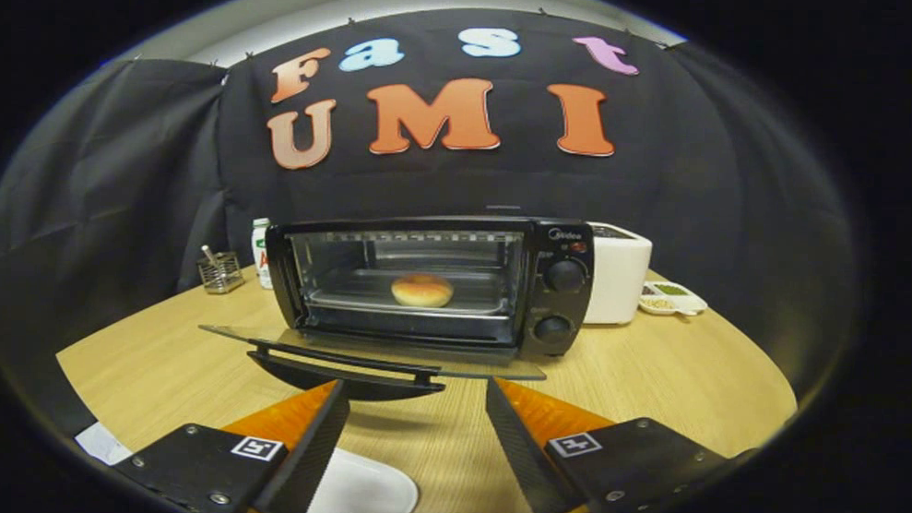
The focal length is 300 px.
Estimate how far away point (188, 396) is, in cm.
27.6
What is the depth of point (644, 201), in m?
0.654
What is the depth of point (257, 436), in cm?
8.3
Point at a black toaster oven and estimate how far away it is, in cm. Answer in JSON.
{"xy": [522, 294], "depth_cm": 28.5}
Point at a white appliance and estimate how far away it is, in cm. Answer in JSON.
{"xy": [620, 246], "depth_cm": 34.9}
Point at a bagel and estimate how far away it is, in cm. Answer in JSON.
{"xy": [423, 290], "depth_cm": 37.1}
